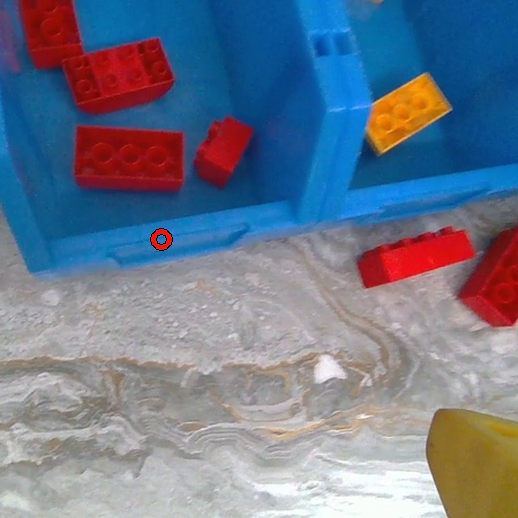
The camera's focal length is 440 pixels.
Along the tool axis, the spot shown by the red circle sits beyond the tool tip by 14.1 centimeters.
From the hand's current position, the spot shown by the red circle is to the left.
